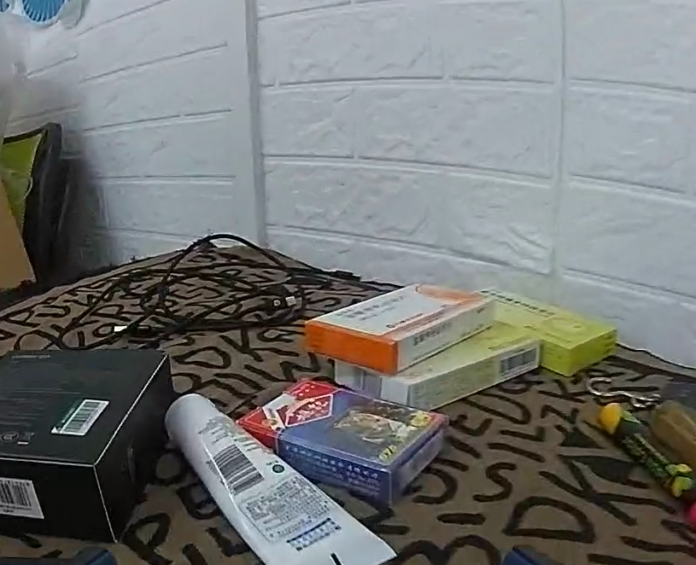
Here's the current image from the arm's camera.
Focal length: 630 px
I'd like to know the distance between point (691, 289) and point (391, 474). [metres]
The distance is about 0.266 metres.

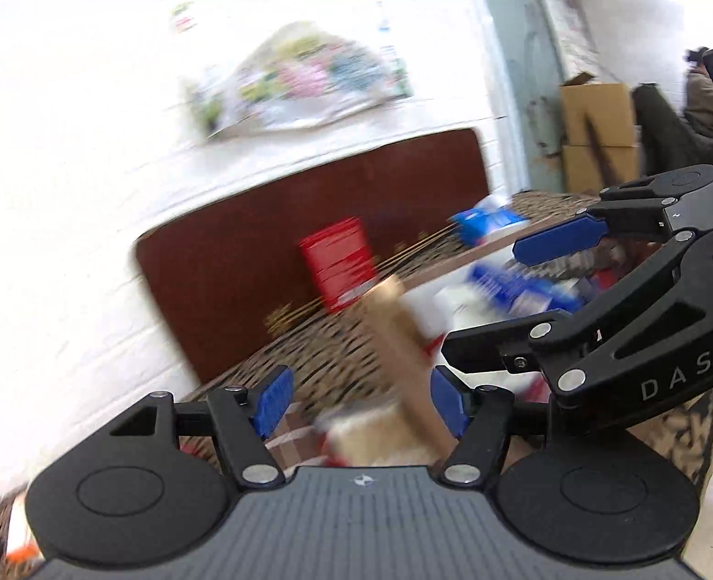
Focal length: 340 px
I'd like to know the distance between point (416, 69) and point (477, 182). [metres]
The distance is about 0.302 metres.

